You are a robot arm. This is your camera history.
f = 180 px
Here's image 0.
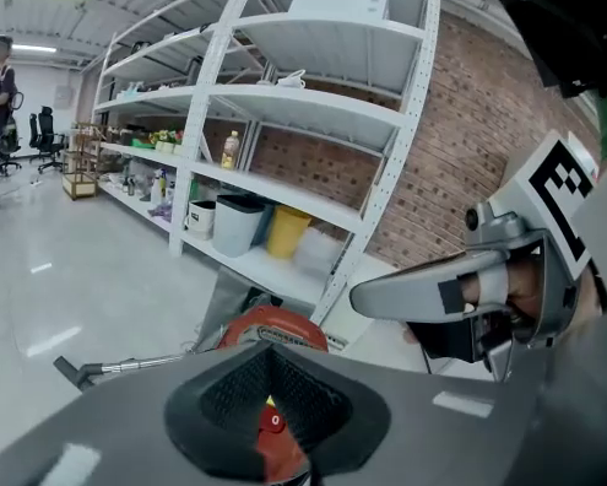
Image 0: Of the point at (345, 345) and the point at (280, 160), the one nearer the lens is the point at (345, 345).
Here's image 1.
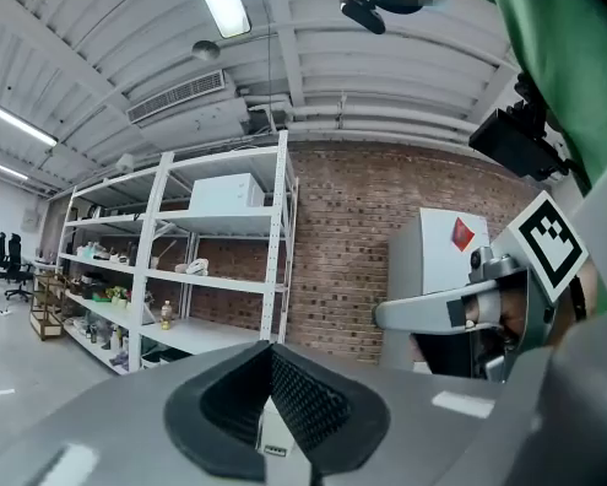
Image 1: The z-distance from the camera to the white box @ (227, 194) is 1080 mm.
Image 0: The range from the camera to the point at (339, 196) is 1339 mm.
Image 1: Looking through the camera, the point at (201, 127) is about 1594 mm away.
